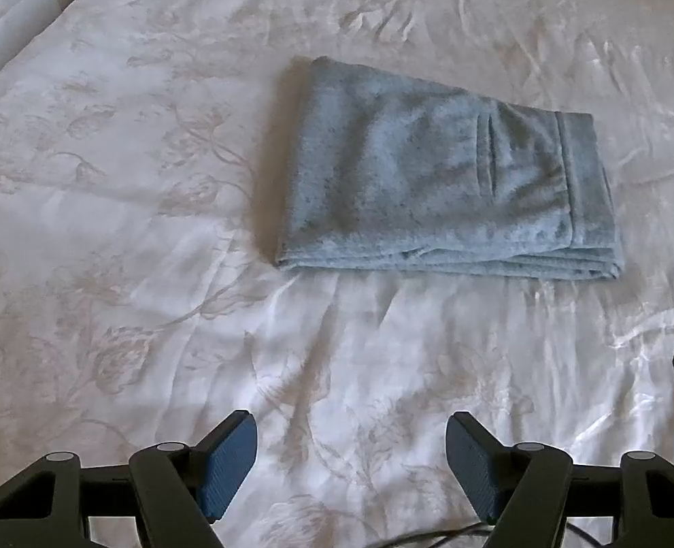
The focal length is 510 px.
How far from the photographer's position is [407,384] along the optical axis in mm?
356

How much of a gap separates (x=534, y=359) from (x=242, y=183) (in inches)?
11.60

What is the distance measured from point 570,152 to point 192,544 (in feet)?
1.499

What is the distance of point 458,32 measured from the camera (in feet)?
1.939

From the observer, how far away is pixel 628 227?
1.388ft

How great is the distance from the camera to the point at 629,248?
411 millimetres

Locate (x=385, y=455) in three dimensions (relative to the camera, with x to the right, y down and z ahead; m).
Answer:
(0.033, 0.124, 0.331)

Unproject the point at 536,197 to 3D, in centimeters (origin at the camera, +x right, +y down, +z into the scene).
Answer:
(16.6, -6.6, 39.8)

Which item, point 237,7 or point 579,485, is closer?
point 579,485

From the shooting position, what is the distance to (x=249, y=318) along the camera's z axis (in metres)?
0.386

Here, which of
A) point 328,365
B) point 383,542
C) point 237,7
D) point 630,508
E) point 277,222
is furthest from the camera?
point 237,7

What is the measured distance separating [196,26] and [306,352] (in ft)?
1.628

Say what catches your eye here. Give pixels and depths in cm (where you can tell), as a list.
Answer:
- white bedspread [84,207]: 44.6 cm
- grey-blue pants [439,186]: 40.8 cm
- thin dark cable [425,536]

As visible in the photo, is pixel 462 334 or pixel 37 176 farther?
pixel 37 176

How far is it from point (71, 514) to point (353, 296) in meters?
0.329

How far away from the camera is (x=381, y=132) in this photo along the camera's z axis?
44.3 centimetres

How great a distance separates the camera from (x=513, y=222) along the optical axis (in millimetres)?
376

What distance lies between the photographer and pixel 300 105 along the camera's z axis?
510 millimetres
